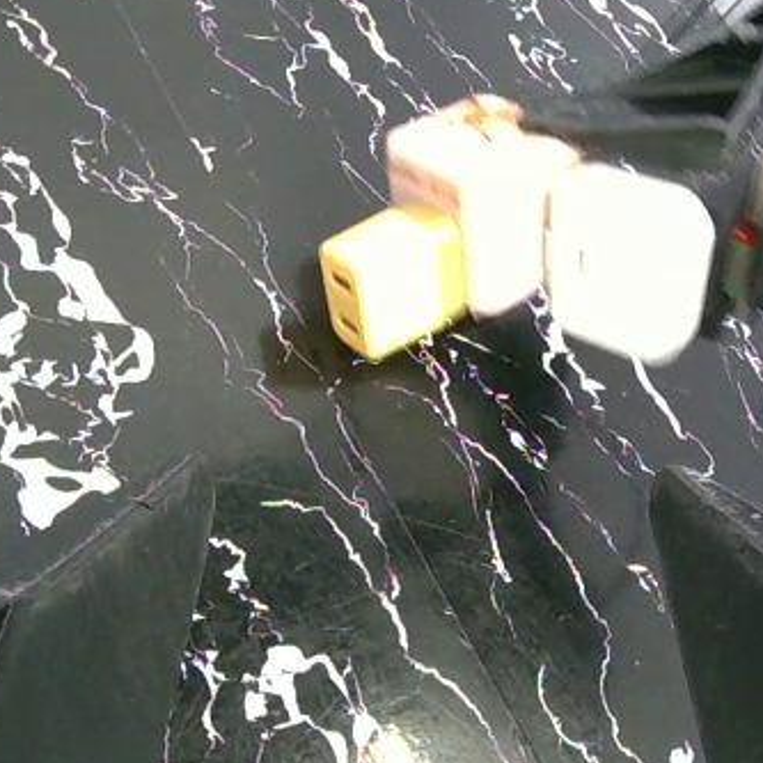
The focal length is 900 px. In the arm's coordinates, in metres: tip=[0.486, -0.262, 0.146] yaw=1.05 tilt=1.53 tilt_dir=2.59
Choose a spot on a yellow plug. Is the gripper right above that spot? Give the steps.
Yellow plug: pixel (390, 282)
Going straight down, the gripper lands at: (189, 706)
Offset right in the image ≈ 0.030 m
Offset up in the image ≈ 0.133 m
Image right, in the arm's axes = (cos(yaw), sin(yaw)) = (cos(1.05), sin(1.05)) = (0.498, 0.867)
Image up, in the arm's axes = (-sin(yaw), cos(yaw)) = (-0.867, 0.498)
Move = offset right × image right + offset up × image up = 0.030 × (0.498, 0.867) + 0.133 × (-0.867, 0.498) = (-0.100, 0.092) m
Goal = tip + move = (0.486, -0.262) + (-0.100, 0.092) = (0.386, -0.170) m
Length of the move = √((-0.100)² + 0.092²) = 0.136 m
Lined up (within 0.02 m)? 0.136 ≥ 0.02, so no
